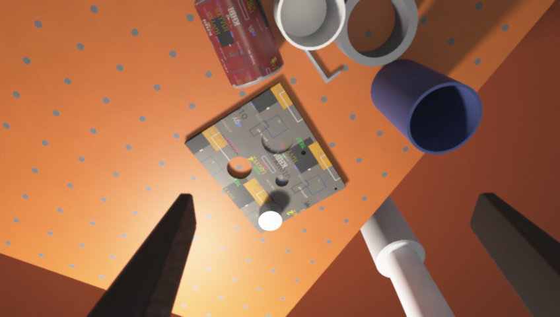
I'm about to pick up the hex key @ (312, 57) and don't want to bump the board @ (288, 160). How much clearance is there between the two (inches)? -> 2 inches.
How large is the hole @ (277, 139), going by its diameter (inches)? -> 2 inches.
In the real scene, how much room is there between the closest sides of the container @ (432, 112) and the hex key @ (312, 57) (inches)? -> 2 inches.
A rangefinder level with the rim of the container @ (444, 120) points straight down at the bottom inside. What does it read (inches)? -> 5 inches.
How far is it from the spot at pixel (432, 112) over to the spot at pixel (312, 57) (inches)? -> 7 inches.
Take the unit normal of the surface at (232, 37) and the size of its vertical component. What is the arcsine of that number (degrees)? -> 79 deg.
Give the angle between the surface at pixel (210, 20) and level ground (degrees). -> 39 deg.
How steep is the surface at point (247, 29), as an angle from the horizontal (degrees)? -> 20 deg.
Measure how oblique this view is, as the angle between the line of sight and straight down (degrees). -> 26 deg.
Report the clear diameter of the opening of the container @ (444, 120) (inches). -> 3 inches.
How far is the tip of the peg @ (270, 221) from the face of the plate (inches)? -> 1 inch.
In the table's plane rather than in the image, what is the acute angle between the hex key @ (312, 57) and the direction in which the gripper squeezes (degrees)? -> 53 deg.
